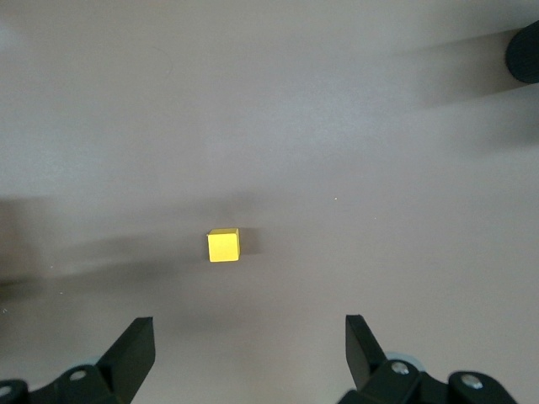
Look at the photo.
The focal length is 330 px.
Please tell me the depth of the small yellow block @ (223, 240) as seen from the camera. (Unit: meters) 0.560
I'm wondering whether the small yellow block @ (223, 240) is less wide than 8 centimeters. yes
